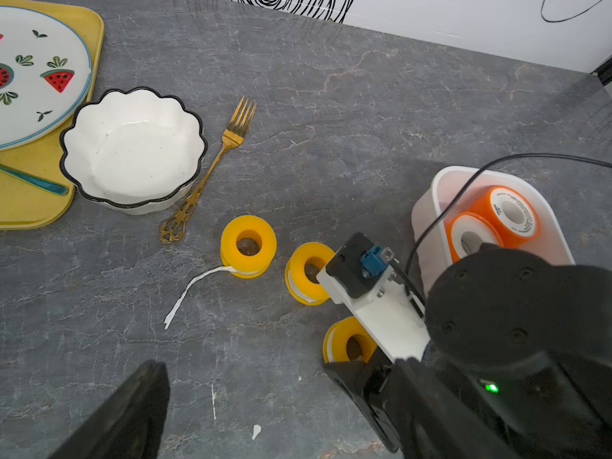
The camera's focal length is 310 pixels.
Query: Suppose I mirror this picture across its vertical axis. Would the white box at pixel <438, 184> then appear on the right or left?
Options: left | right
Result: left
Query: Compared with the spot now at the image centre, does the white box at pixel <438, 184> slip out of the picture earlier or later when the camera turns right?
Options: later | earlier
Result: later
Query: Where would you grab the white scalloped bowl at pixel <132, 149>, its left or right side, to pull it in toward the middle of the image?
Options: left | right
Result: right
